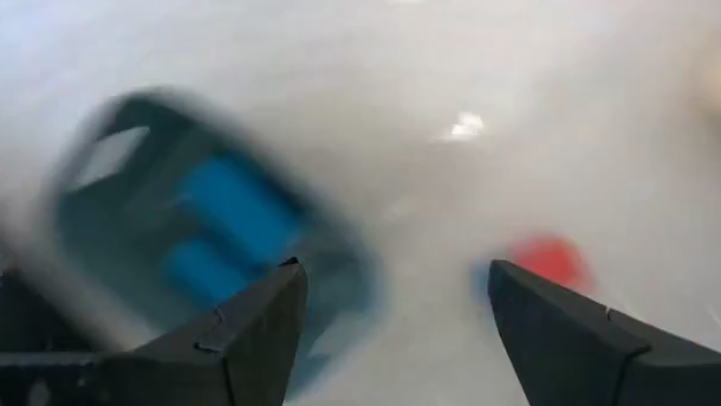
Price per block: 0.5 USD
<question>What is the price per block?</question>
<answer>The price per block is 0.5 USD.</answer>
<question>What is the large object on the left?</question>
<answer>It is a grey-blue bin.</answer>
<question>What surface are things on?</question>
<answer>They are on a pale, slightly shiny surface.</answer>
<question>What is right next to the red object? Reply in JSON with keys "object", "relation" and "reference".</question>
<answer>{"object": "something blue", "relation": "next to", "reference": "red object"}</answer>
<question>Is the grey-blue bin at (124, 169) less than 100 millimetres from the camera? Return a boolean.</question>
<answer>false</answer>
